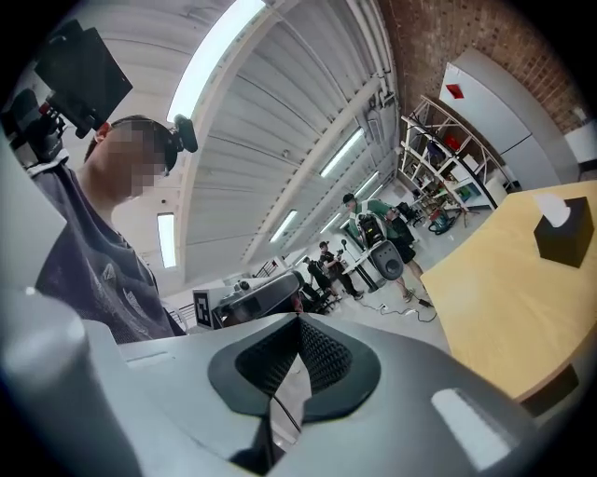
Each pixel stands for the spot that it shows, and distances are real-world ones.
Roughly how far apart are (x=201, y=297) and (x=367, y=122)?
4.011m

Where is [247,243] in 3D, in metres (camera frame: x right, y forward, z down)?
(-1.438, 3.882, 0.015)

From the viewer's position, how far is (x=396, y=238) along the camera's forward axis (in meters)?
1.504

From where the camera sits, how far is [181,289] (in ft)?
9.919

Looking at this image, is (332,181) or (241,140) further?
(332,181)

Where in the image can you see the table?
[504, 299]

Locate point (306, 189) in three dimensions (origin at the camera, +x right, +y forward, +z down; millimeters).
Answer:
(209, 3464, -1370)

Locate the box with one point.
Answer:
(565,233)

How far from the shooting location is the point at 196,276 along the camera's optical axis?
3.375 metres

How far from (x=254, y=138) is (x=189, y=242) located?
87.55 inches

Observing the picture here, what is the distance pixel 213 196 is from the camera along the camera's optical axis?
1.980 metres

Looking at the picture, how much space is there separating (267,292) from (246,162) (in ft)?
7.453

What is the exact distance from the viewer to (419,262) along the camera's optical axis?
2.323 m

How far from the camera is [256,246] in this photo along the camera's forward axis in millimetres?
3959

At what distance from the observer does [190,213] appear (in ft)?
6.337

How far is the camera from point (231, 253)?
147.83 inches

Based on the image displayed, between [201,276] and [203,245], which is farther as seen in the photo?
[201,276]

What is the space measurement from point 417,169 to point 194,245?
5486 millimetres
